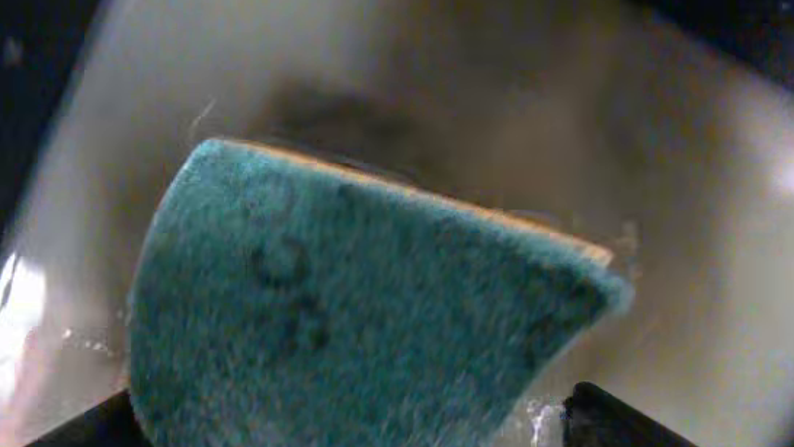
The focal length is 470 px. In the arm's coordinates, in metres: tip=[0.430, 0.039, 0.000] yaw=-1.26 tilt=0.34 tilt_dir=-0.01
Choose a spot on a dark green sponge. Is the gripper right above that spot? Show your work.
Dark green sponge: at (329, 355)
Going straight down, the gripper lands at: (362, 401)
Gap right in the image ~ -0.007 m
Gap up in the image ~ 0.019 m
Image right, in the arm's axes = (cos(yaw), sin(yaw)) = (cos(-1.26), sin(-1.26)) = (0.306, -0.952)
Image up, in the arm's axes = (-sin(yaw), cos(yaw)) = (0.952, 0.306)
Move = gap right * image right + gap up * image up = -0.007 * (0.306, -0.952) + 0.019 * (0.952, 0.306) = (0.016, 0.012) m
Goal = tip + move = (0.430, 0.039) + (0.016, 0.012) = (0.446, 0.051) m
Length of the move = sqrt(0.016**2 + 0.012**2) = 0.02000 m
Lined up (within 0.02 m)? 0.02000 >= 0.02, so no
